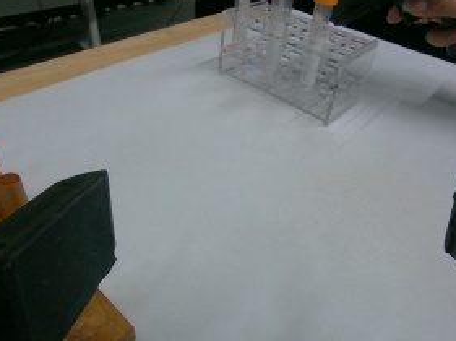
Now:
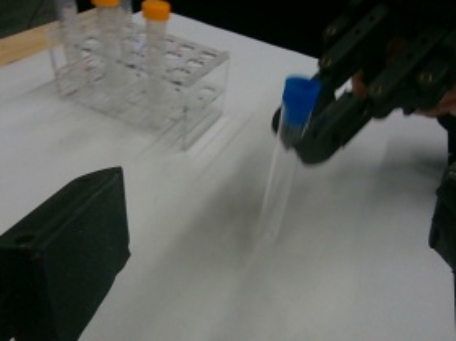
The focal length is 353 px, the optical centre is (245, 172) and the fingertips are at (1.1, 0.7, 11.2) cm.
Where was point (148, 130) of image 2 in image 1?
[295, 104]
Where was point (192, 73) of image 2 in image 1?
[346, 55]
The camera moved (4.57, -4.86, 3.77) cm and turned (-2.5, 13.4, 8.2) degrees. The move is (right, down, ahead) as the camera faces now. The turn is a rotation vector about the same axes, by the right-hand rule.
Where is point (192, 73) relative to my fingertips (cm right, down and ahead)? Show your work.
In image 1: (346, 55)
Lens distortion: small
Without the rotation = (346, 55) rotated by (2.5, -13.4, -8.2) degrees = (244, 35)
Parallax in x = 244 - 192 = 52 px
Pixels from centre = 244 - 245 = -1 px
Depth = (focal length * move right - pixels from centre * move ahead) / parallax = (353 * 4.57 - (-1) * 3.77) / 52 = (1613.21 - (-3.77)) / 52 = 1616.98 / 52 = 31.1 cm
Right of the camera = (x - centre x) * depth / focal length = (192 - 245) * 31.1 / 353 = -4.7 cm
Down from the camera = (y - centre y) * depth / focal length = (73 - 172) * 31.1 / 353 = -8.7 cm
Offset = (right, down, depth) - fingertips = (-4.7, -8.7, 31.1) - (1.1, 0.7, 11.2) = (-5.8, -9.4, 19.9) cm
Between the fingers? no
